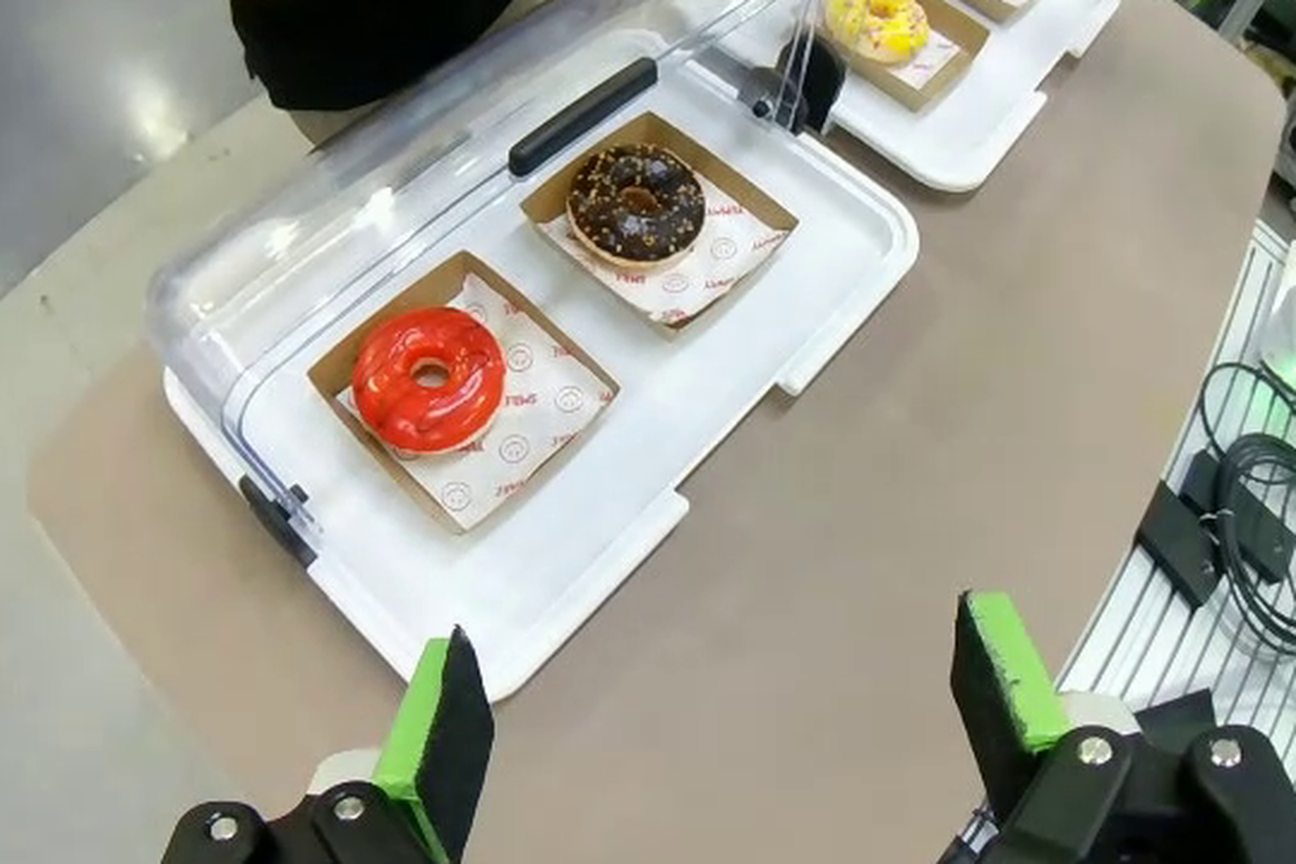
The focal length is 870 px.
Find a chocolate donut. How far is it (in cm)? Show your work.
Location: (632, 200)
Endpoints: (567, 205), (704, 205)
Size in the image = 704 - 567 = 137 px
Real size ≈ 9.2 cm
Distance from the camera = focal length * real size / size in the image = 870 * 9.2 / 137 = 58.4 cm
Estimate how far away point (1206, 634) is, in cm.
65.7
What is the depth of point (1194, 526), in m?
0.68
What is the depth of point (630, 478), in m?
0.51
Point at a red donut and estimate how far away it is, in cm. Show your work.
Location: (435, 414)
Endpoints: (354, 380), (502, 380)
Size in the image = 502 - 354 = 148 px
Real size ≈ 8.8 cm
Distance from the camera = focal length * real size / size in the image = 870 * 8.8 / 148 = 51.7 cm
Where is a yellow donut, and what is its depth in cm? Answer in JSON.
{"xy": [877, 20], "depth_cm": 68.6}
